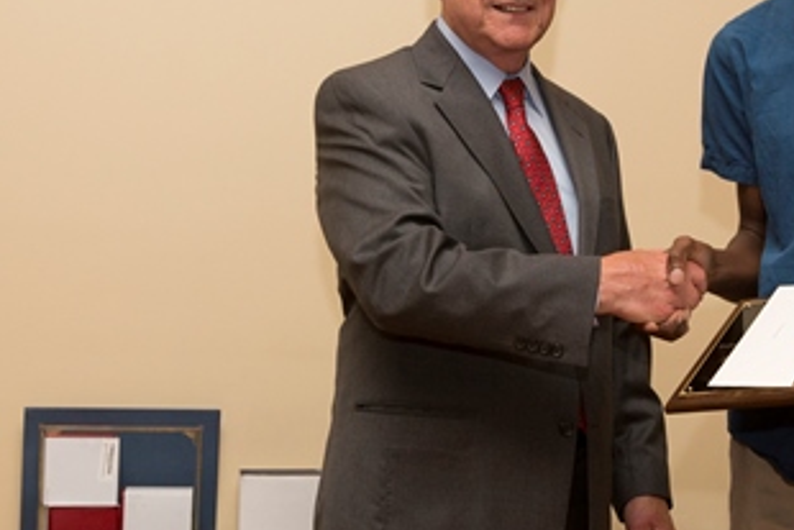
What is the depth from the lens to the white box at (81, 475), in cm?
348.0
